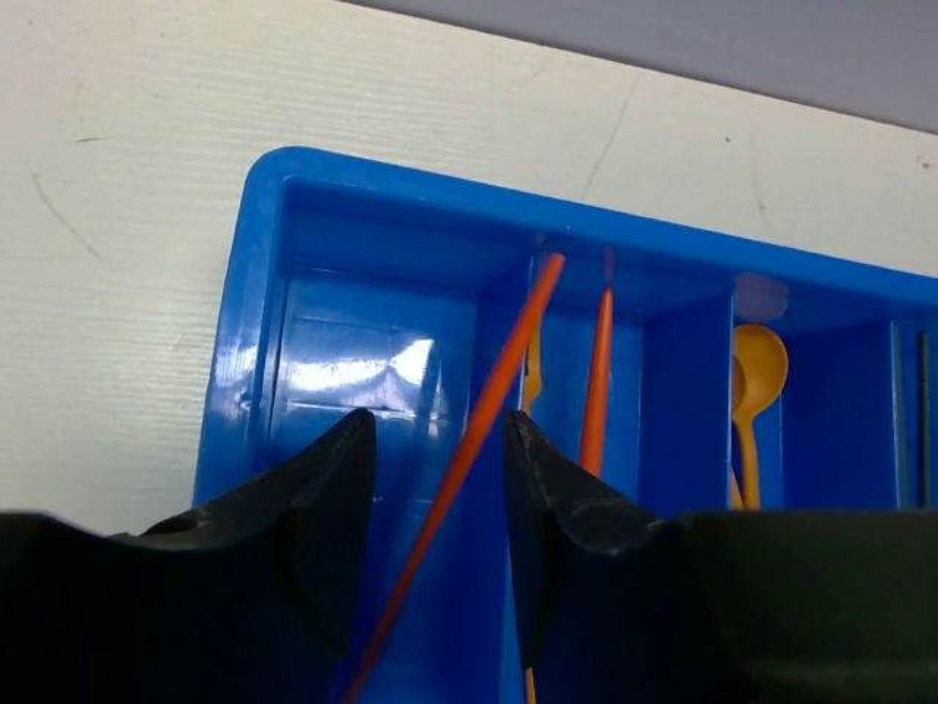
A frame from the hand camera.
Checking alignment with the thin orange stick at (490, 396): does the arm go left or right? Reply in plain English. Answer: Relative to the end effector, the thin orange stick at (490, 396) falls on the right.
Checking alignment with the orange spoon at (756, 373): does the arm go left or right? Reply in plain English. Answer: Relative to the end effector, the orange spoon at (756, 373) falls on the right.
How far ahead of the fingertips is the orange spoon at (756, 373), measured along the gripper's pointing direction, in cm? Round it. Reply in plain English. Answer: Projected onto the approach axis, the distance from the fingertips to the orange spoon at (756, 373) comes to 8 cm.
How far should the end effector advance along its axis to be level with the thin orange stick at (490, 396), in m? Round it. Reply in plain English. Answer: Looking down the gripper's axis, the fingertips are behind the thin orange stick at (490, 396) by 0.03 m.
